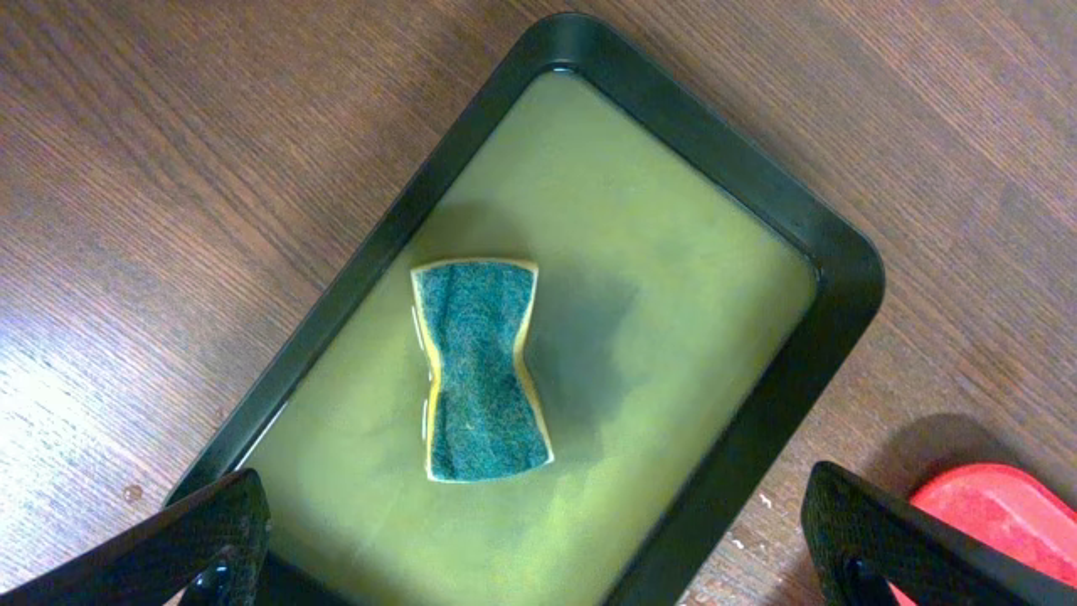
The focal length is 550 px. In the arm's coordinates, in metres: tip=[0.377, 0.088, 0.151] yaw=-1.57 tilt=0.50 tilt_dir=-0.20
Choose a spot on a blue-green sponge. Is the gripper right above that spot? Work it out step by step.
Blue-green sponge: at (483, 426)
Spot straight below the gripper: (503, 395)
Offset right in the picture ≈ -0.008 m
Offset up in the picture ≈ -0.012 m
Picture right, in the arm's axes = (cos(yaw), sin(yaw)) = (cos(-1.57), sin(-1.57)) = (0.001, -1.000)
Picture up, in the arm's axes = (-sin(yaw), cos(yaw)) = (1.000, 0.001)
Move = offset right × picture right + offset up × picture up = -0.008 × (0.001, -1.000) + (-0.012) × (1.000, 0.001) = (-0.012, 0.008) m
New position = tip + move = (0.377, 0.088) + (-0.012, 0.008) = (0.365, 0.096) m
Distance to move = √((-0.012)² + 0.008²) = 0.014 m
Lined up (within 0.02 m)? 0.014 < 0.02, so yes
